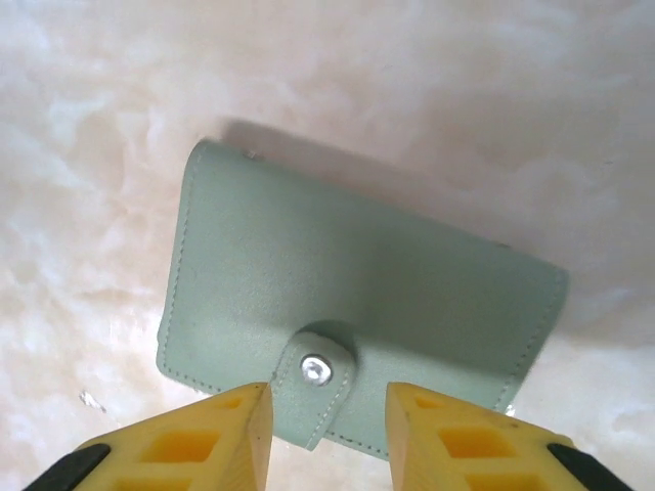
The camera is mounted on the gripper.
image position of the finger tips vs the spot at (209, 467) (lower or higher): higher
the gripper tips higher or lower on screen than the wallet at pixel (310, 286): lower
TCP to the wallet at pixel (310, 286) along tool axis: 26 millimeters
